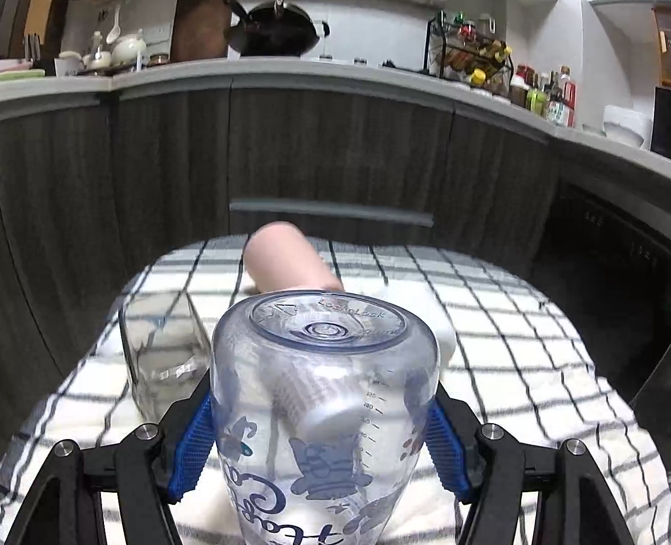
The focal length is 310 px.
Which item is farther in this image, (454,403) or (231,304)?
(231,304)

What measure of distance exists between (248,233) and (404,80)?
0.606 meters

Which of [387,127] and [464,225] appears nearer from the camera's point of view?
[387,127]

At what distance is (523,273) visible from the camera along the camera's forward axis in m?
0.981

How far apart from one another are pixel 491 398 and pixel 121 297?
40.0 cm

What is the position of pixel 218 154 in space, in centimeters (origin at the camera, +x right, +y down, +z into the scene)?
(-31.1, -32.5, 75.9)

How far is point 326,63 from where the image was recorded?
64.9 centimetres

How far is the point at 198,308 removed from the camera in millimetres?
302

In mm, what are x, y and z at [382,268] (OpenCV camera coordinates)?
(65, -5, 429)

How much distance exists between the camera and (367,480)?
0.234ft

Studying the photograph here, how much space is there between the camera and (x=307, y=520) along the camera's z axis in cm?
7.1

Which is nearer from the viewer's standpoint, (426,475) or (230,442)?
(230,442)

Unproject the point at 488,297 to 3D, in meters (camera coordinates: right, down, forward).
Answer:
(0.212, 0.032, 0.393)

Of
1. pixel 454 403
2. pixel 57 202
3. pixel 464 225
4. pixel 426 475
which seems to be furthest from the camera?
pixel 464 225

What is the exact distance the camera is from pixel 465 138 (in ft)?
2.547

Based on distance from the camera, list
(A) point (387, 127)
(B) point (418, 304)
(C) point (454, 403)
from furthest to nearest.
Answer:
1. (A) point (387, 127)
2. (B) point (418, 304)
3. (C) point (454, 403)

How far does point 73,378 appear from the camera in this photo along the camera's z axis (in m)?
0.185

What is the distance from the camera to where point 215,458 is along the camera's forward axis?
16.3cm

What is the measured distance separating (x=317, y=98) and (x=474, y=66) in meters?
0.839

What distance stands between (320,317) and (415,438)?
4.6cm

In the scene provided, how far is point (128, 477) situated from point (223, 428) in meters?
0.032

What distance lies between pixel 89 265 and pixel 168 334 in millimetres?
713

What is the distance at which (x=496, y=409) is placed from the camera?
22.5 cm
